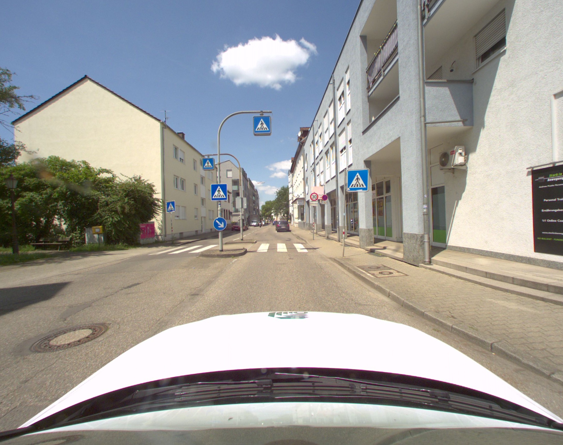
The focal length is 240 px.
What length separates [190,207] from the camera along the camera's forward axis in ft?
86.4

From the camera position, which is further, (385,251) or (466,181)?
(385,251)

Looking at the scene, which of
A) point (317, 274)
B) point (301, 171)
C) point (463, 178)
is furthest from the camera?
point (301, 171)

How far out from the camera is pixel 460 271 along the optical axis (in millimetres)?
5662

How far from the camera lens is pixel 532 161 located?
17.6 ft

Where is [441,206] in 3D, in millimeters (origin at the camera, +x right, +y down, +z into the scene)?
(5742, -575, 8702)

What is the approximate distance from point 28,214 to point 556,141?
934 inches

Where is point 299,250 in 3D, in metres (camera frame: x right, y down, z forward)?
(0.92, 1.43, 12.78)

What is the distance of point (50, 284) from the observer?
22.0 ft

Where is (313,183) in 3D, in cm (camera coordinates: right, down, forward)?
(325, -395, 2495)

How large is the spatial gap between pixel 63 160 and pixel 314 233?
22035mm

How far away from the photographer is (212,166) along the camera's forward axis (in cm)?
1711

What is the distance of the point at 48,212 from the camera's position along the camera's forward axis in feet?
53.0

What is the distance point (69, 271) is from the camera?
342 inches

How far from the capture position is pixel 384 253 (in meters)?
8.70

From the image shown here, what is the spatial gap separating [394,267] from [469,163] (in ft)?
12.5

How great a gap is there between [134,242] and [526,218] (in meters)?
19.3

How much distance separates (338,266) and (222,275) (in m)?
3.73

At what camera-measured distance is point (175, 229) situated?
22.3 m

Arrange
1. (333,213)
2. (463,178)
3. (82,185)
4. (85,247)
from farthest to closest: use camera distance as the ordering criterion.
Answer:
(333,213), (82,185), (85,247), (463,178)

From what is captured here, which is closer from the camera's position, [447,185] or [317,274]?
[317,274]

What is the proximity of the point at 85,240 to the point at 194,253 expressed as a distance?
9477 millimetres

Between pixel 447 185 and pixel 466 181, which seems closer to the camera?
pixel 466 181
